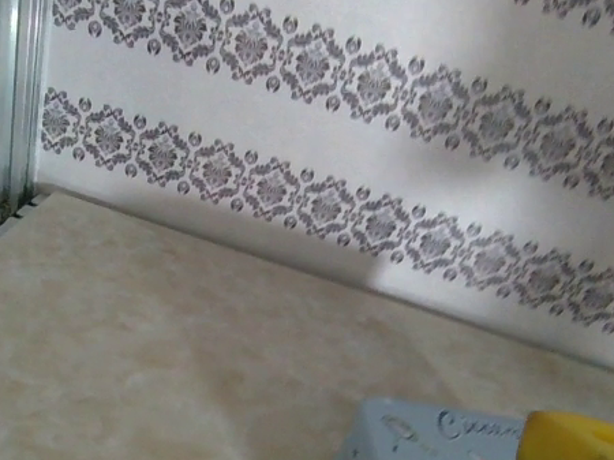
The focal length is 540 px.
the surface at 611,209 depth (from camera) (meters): 0.55
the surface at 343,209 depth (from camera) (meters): 0.57
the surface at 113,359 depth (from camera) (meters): 0.39
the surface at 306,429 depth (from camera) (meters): 0.40
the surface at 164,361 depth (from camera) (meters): 0.41
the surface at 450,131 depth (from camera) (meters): 0.52
